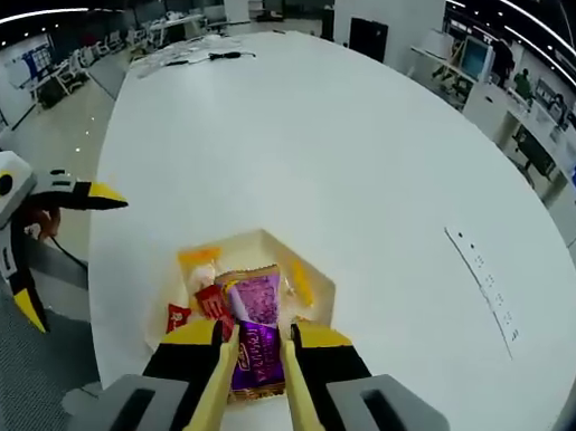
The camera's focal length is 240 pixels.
Is the spot at 261,331 farther from the camera than the spot at 76,84? Yes or no?
no
From where this photo was taken, how far away is the spot at 202,400? (in centimeters)
~4.8 centimeters
Which is more close to camera, the spot at 371,98 or the spot at 241,210?
the spot at 241,210
What's the z-distance of the spot at 432,212 from the camera? (in centimeters)
~37.3 centimeters
Looking at this photo, what's the depth of the spot at 175,217? (in centimeters)
~33.7 centimeters
